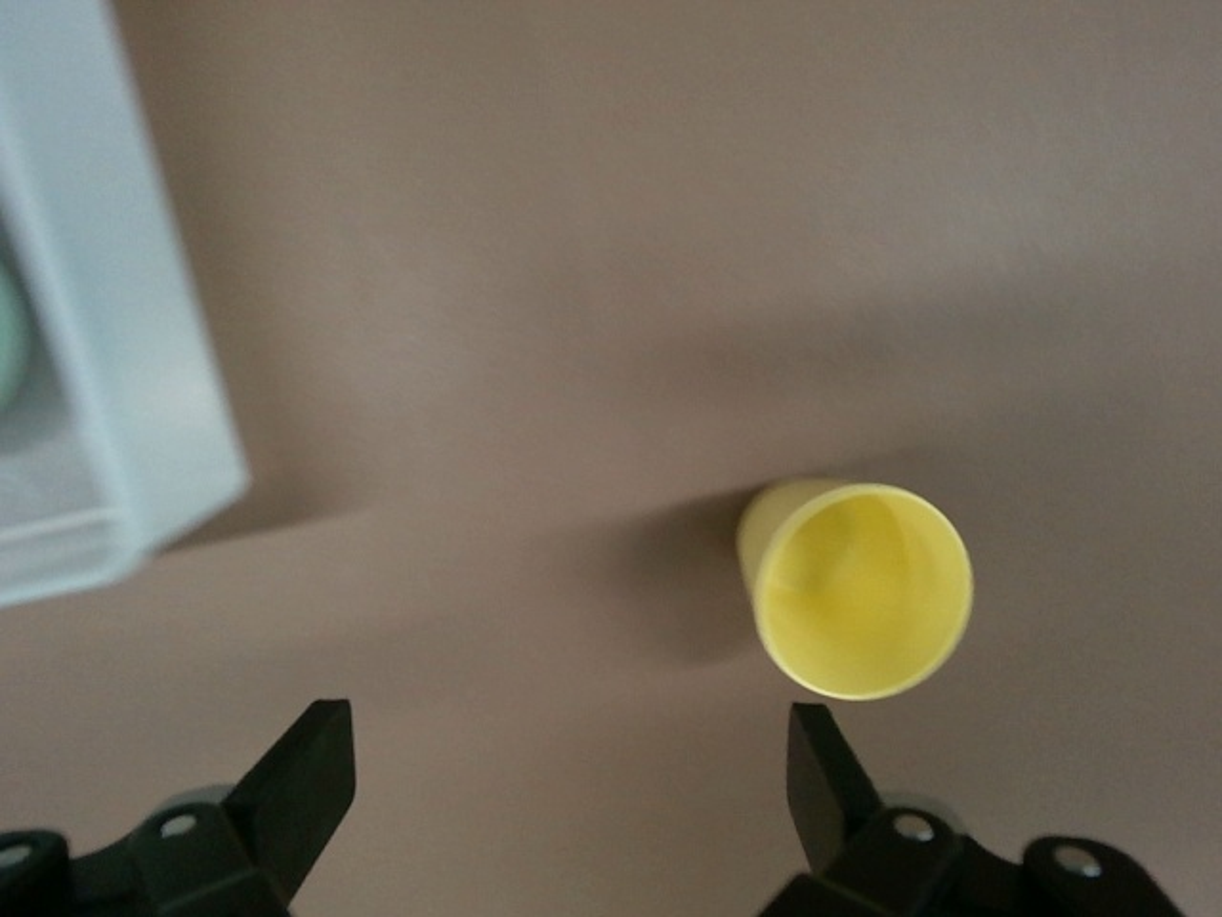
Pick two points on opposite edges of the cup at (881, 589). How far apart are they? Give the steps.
Actual size ≈ 8.0 cm
Endpoints: (747, 589), (972, 589)
Size in pixels = 972 − 747 = 225 px
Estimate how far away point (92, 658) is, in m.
0.336
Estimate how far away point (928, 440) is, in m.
0.334
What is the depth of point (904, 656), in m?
0.275
